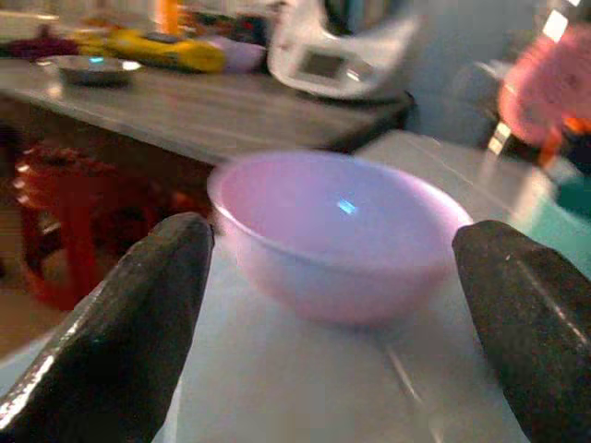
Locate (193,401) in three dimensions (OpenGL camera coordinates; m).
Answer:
(-0.043, -0.076, -0.153)

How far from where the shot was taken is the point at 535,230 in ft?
0.530

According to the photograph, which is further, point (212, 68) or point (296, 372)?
point (212, 68)

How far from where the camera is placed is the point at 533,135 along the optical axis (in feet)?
1.690

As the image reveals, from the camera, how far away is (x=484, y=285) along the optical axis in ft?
0.278

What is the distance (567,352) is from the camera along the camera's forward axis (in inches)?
2.37

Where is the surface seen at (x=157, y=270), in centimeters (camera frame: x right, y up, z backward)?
(-2.6, -1.0, -6.8)

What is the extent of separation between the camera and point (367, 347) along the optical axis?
0.644 ft

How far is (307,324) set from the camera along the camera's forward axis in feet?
0.669

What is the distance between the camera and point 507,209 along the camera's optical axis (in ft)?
1.391

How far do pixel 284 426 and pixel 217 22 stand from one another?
3.550ft

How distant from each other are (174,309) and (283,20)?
0.869 meters

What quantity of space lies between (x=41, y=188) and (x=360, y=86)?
76.0cm

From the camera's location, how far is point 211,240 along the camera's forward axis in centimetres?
10.0

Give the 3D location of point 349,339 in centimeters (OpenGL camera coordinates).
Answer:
(2.8, -6.6, -20.0)

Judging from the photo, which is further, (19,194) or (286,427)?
(19,194)

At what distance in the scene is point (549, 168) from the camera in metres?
0.470

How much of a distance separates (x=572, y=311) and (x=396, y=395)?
131mm

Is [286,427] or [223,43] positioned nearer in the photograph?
[286,427]

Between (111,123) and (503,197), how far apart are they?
50.6 cm

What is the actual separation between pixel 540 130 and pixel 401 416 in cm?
49.5

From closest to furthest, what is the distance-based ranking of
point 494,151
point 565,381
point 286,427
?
point 565,381 → point 286,427 → point 494,151

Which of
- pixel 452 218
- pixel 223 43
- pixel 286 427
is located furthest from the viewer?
pixel 223 43
